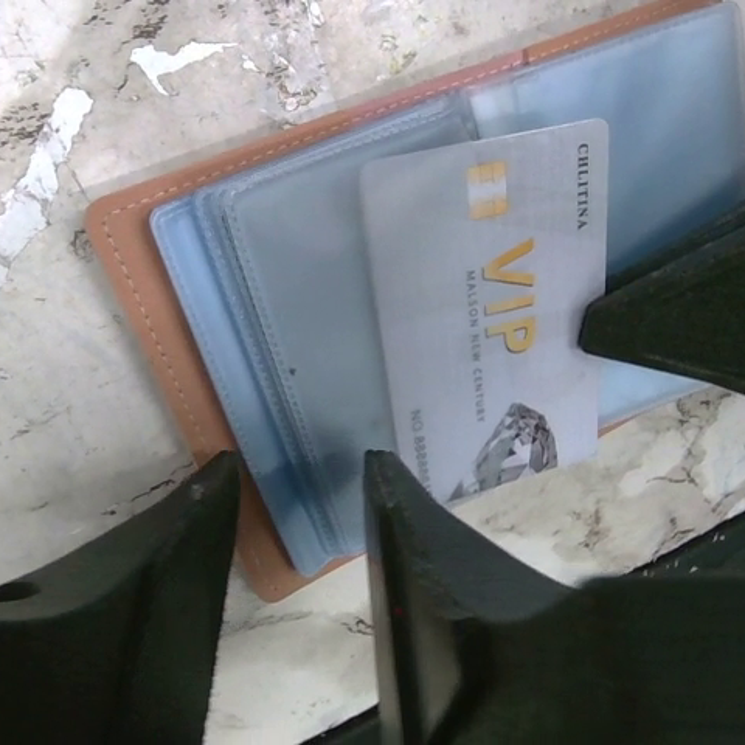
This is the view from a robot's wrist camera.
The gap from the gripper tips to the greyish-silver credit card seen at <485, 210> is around 2.7 inches.
